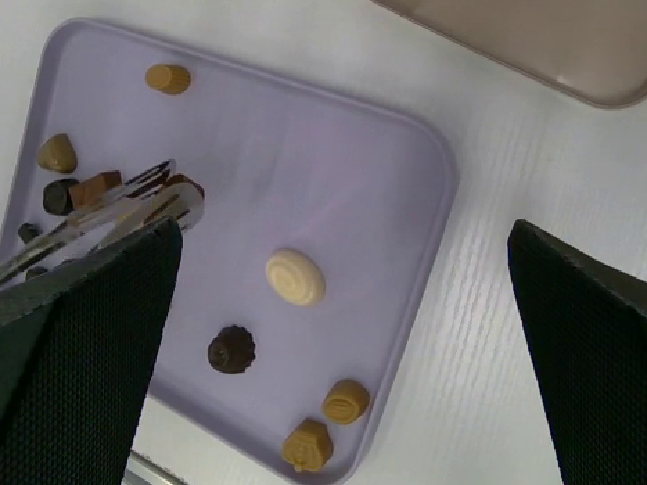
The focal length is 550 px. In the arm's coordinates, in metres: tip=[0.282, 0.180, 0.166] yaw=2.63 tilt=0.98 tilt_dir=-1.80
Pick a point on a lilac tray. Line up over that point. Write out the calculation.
Lilac tray: pixel (324, 173)
Where the gripper would land: (455, 213)
Gap right in the picture: about -0.074 m
Gap up in the picture: about 0.022 m
Picture right, in the arm's axes = (cos(yaw), sin(yaw)) = (cos(2.63), sin(2.63)) = (-0.872, 0.490)
Picture up, in the arm's axes = (-sin(yaw), cos(yaw)) = (-0.490, -0.872)
Move = gap right * picture right + gap up * picture up = -0.074 * (-0.872, 0.490) + 0.022 * (-0.490, -0.872) = (0.054, -0.055) m
Goal = tip + move = (0.282, 0.180) + (0.054, -0.055) = (0.336, 0.125) m
Distance to move = sqrt(0.054^2 + (-0.055)^2) = 0.077 m
Lined up already (within 0.02 m)? 0.077 >= 0.02, so no
